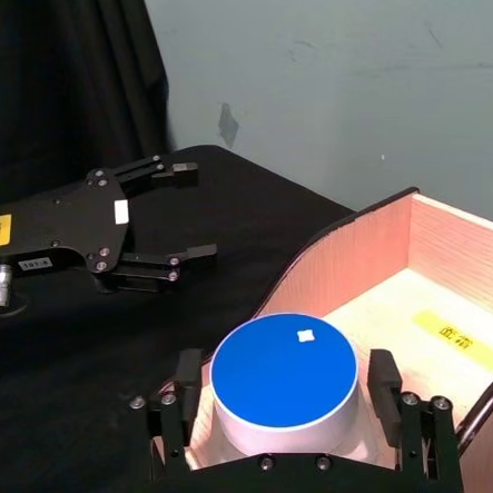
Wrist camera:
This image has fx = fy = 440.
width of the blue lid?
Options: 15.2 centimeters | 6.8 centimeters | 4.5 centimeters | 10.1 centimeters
4.5 centimeters

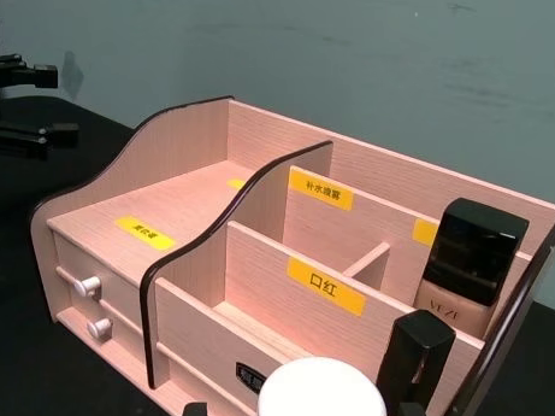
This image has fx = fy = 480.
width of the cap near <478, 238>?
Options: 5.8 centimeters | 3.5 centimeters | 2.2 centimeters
3.5 centimeters

